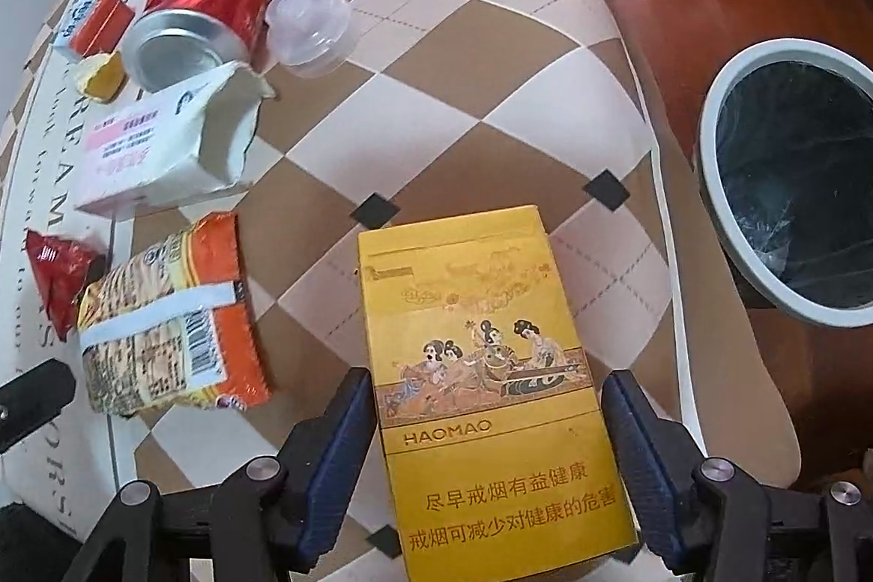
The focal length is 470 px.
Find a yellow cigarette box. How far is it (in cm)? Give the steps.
Pixel: (485, 388)
Edges: (379, 417), (591, 376)
Span in the image = √((591 − 379)² + (417 − 376)²) = 216 px
Actual span ≈ 5.4 cm
Depth = focal length × actual span / span in the image = 470 × 5.4 / 216 = 11.8 cm
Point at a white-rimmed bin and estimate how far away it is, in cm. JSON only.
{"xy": [796, 48], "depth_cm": 30.7}
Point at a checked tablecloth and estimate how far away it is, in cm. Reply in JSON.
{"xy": [493, 50], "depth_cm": 17.0}
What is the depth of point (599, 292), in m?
0.149
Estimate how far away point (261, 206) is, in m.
0.177
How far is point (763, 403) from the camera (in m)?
0.158
